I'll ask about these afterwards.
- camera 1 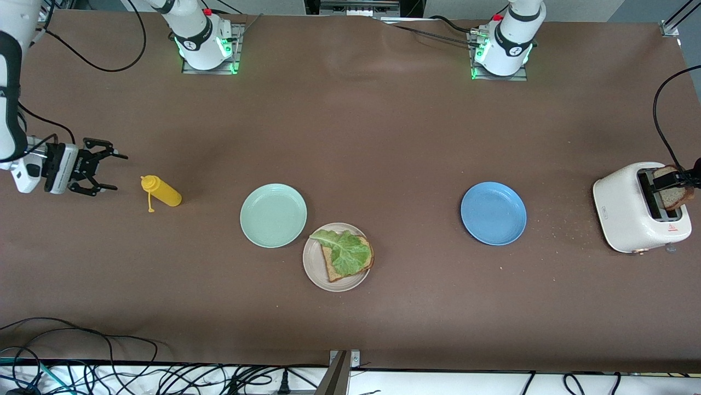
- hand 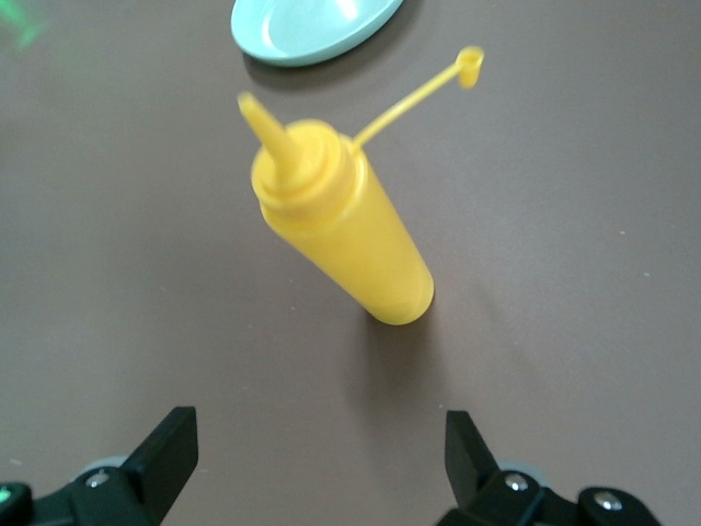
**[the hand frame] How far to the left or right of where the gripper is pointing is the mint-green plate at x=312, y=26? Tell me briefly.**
Estimate: 1.0 inches to the left.

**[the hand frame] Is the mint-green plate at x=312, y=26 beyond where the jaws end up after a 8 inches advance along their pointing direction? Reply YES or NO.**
YES

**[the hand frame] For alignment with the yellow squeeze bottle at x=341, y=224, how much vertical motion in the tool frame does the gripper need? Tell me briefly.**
Around 2.9 inches up, I think.

